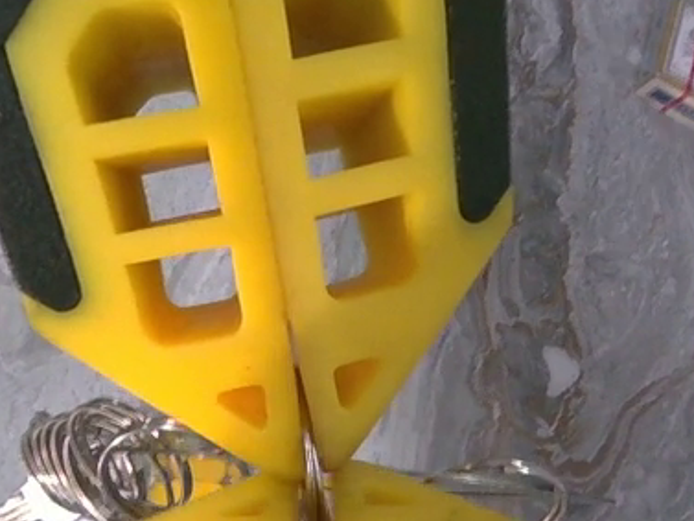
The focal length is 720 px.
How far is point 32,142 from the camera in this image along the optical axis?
0.065 metres

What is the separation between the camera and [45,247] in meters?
0.068

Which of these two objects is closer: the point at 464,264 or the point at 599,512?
the point at 464,264

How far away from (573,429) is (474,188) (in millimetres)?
264

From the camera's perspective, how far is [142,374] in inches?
2.97

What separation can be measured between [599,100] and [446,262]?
32.3 centimetres

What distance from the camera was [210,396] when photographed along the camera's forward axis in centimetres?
7.8

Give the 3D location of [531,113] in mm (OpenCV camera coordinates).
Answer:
(89, -72, 353)

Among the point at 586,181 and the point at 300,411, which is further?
the point at 586,181

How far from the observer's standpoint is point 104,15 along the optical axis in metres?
0.063

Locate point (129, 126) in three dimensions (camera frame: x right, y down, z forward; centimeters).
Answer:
(-2.1, -1.3, 6.7)

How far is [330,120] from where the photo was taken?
0.077 metres

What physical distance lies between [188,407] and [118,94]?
35 millimetres

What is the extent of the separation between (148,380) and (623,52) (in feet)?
1.213

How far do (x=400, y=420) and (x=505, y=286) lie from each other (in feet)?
0.256

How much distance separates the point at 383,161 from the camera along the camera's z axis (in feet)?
0.241

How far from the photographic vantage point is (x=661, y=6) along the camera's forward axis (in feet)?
1.314

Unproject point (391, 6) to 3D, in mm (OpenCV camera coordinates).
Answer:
(4, -25, 69)

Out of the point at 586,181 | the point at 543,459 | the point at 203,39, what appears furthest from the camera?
the point at 586,181

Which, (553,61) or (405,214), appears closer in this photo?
(405,214)

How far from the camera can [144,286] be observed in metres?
0.076

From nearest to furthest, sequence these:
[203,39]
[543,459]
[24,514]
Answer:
[203,39] → [24,514] → [543,459]
